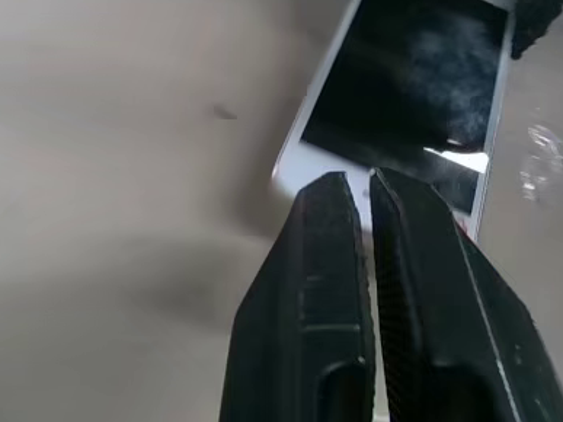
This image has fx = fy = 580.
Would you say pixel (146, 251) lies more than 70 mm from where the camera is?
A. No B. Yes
B
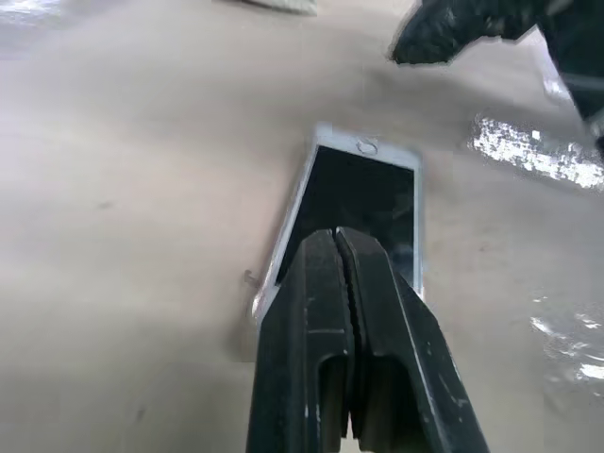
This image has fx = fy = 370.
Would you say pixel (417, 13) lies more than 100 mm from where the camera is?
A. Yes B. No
A
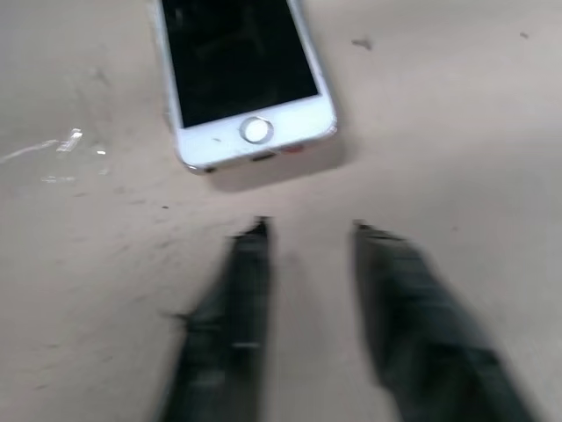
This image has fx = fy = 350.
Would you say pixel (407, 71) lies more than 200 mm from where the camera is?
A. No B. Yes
A
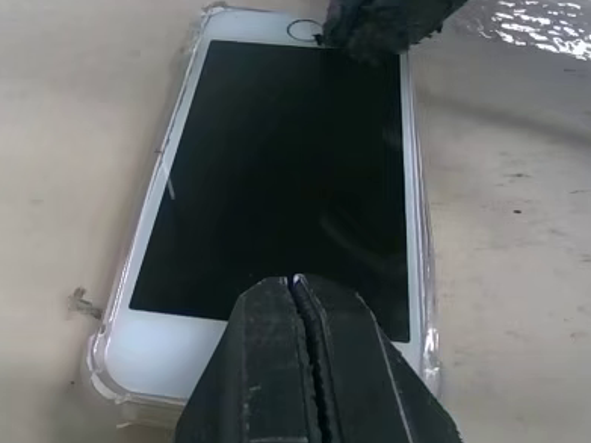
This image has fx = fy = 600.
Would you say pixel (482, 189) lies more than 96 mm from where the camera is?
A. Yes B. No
A
